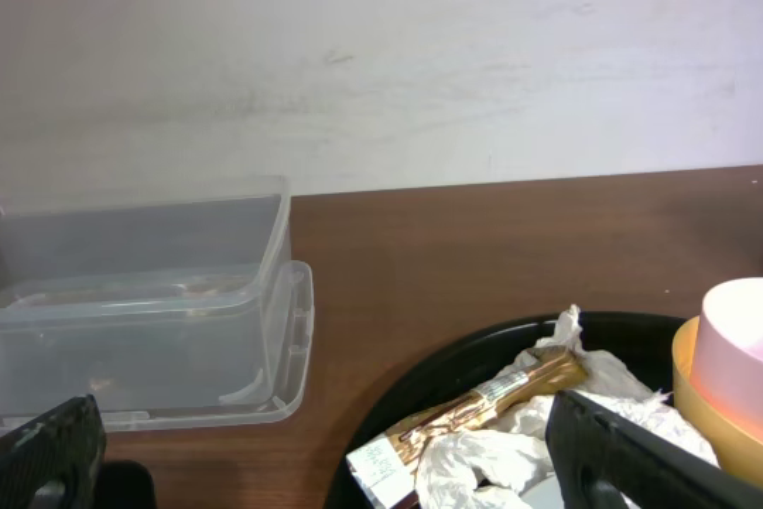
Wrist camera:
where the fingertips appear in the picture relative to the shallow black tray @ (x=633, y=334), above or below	Below
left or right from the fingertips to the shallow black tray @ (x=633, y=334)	Right
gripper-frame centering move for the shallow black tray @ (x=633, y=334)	Right by 0.21 m and down by 0.12 m
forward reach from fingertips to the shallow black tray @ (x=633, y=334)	0.19 m
